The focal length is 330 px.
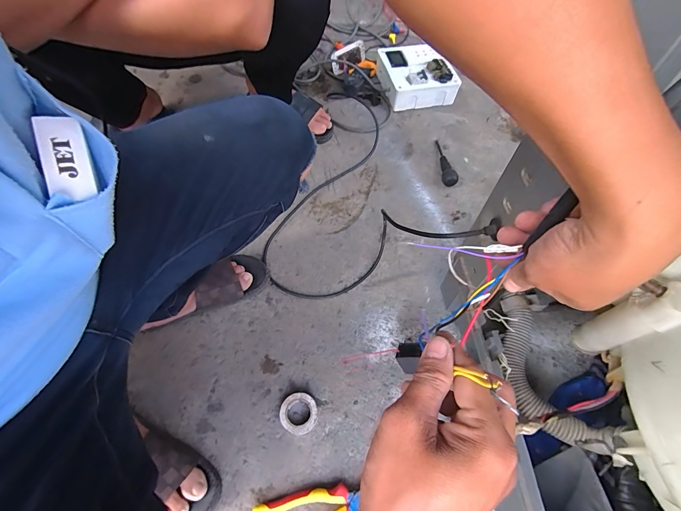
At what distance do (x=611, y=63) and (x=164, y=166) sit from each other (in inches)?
15.39

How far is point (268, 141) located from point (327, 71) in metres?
0.752

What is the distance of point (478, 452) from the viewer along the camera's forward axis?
0.165m

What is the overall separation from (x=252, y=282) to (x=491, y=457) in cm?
53.9

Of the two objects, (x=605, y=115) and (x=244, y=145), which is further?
(x=244, y=145)

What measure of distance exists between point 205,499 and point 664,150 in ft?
1.992

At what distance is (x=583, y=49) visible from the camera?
5.61 inches

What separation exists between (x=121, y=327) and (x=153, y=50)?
1.105ft

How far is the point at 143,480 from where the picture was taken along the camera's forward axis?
28.4cm

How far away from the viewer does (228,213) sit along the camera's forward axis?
0.396m

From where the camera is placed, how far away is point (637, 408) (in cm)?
30.5

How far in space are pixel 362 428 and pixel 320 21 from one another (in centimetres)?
66.3

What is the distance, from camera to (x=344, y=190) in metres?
0.791

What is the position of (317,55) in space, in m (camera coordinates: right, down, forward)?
(-0.071, -0.643, 1.088)

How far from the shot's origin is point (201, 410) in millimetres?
547

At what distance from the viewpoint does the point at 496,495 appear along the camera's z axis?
6.37 inches

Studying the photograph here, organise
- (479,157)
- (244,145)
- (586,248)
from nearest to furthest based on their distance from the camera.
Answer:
(586,248), (244,145), (479,157)

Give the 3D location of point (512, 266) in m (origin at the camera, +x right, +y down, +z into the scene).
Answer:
(0.142, 0.009, 0.271)

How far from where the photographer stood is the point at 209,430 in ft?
1.746

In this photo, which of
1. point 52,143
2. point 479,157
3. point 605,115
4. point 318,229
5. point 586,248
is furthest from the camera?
point 479,157

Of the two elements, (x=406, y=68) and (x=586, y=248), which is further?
(x=406, y=68)

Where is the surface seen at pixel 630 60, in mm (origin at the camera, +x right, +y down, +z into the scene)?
(125, -84, 143)
